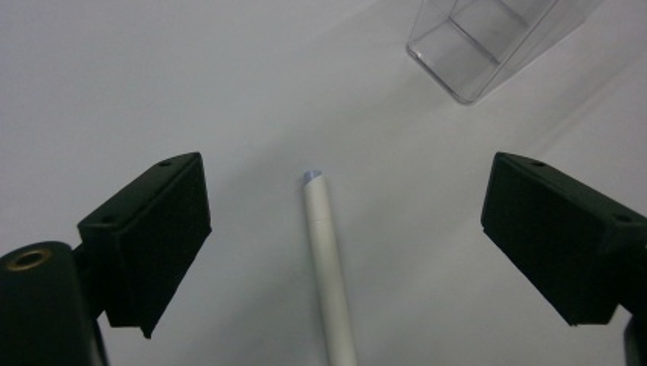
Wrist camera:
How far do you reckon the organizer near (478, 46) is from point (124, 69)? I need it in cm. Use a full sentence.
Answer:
Measured point to point, the organizer near (478, 46) and point (124, 69) are 23.5 cm apart.
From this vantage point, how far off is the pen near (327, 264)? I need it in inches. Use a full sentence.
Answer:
In camera coordinates, the pen near (327, 264) has a depth of 6.6 in.
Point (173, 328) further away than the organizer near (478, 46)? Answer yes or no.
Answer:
No
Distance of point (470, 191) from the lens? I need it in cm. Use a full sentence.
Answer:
In this image, the depth of point (470, 191) is roughly 19.3 cm.
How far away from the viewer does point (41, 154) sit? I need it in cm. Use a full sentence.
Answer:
Point (41, 154) lies at roughly 19.5 cm from the camera.
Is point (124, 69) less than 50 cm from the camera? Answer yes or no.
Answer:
Yes
